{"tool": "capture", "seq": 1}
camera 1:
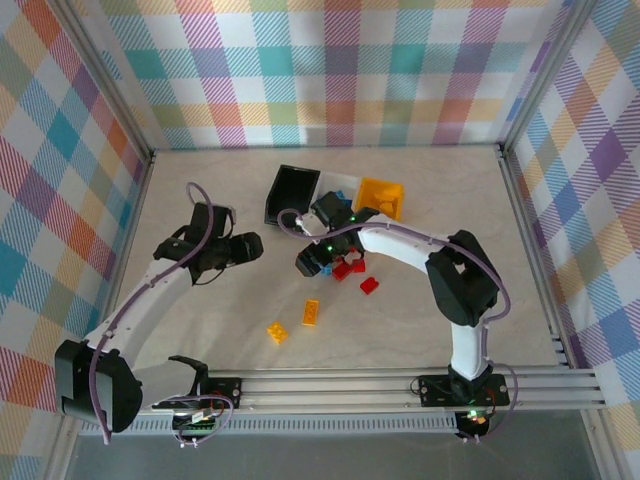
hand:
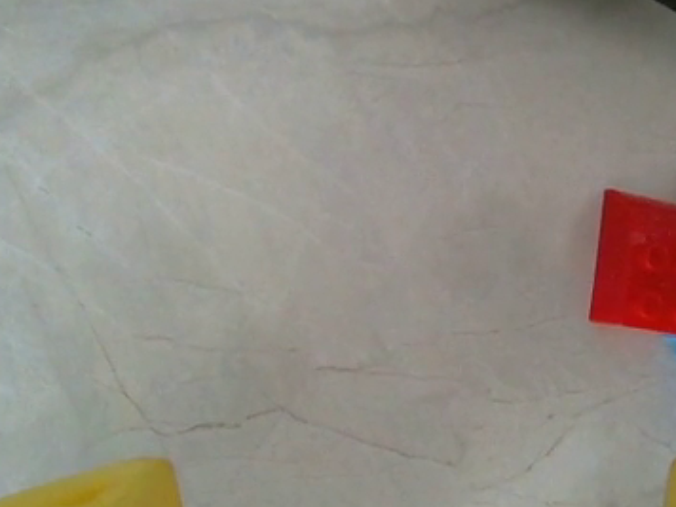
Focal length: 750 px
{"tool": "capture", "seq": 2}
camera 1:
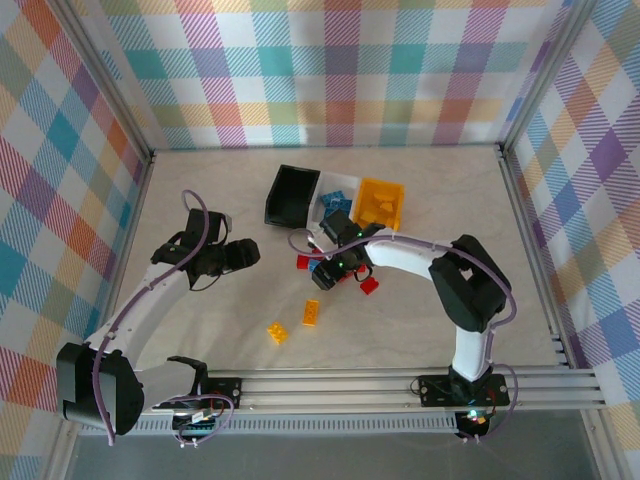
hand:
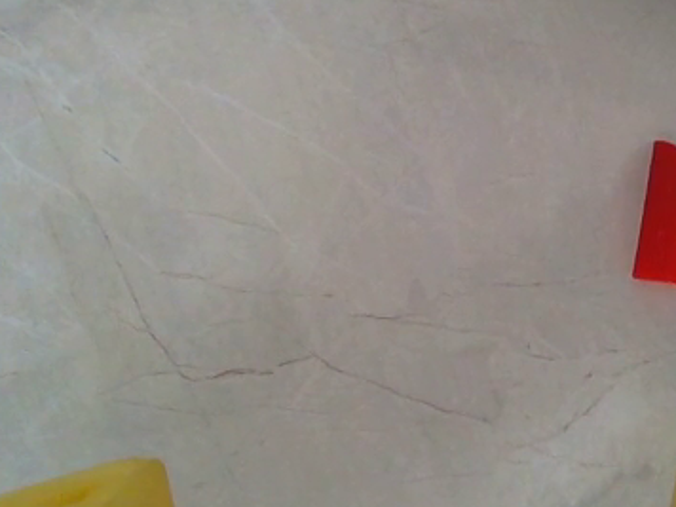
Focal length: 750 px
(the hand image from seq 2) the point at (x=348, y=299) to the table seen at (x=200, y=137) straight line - 2.4 inches.
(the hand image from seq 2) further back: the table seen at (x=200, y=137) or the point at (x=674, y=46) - The point at (x=674, y=46).
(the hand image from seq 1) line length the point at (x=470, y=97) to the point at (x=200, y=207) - 3.7 inches.
